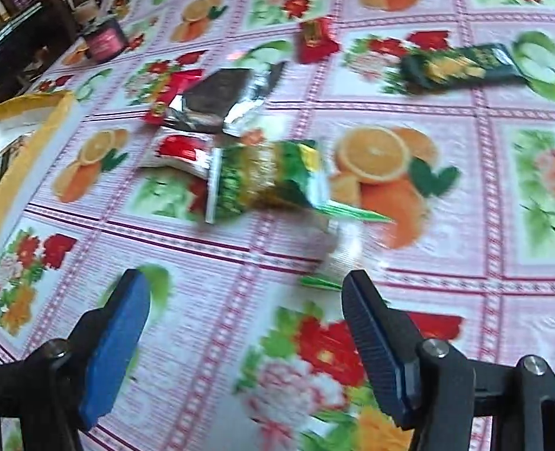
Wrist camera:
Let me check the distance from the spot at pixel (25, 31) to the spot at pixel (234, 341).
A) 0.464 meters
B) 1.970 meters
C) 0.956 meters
B
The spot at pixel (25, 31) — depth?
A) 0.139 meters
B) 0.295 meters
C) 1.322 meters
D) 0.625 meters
C
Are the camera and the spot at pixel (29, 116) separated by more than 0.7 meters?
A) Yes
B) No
B
